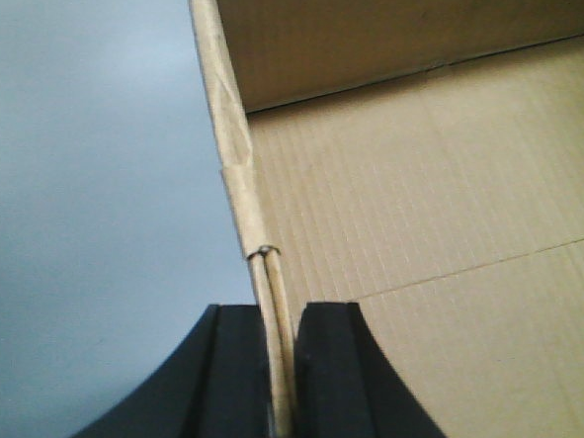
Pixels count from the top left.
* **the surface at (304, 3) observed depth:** 25.4cm
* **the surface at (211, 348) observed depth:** 9.1cm
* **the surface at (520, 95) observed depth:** 34.9cm
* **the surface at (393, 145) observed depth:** 32.9cm
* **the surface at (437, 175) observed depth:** 32.4cm
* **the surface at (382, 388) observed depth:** 8.1cm
